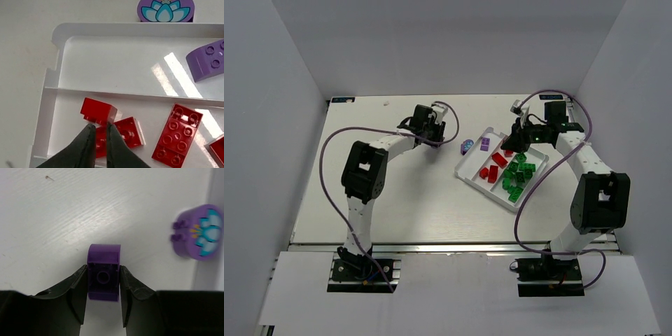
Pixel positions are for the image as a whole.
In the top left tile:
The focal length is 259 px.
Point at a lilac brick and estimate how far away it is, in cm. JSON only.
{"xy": [218, 58], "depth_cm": 27.2}
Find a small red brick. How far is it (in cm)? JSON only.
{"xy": [97, 111], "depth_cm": 28.0}
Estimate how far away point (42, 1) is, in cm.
36.5
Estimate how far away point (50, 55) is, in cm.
34.7
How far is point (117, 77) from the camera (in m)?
0.315
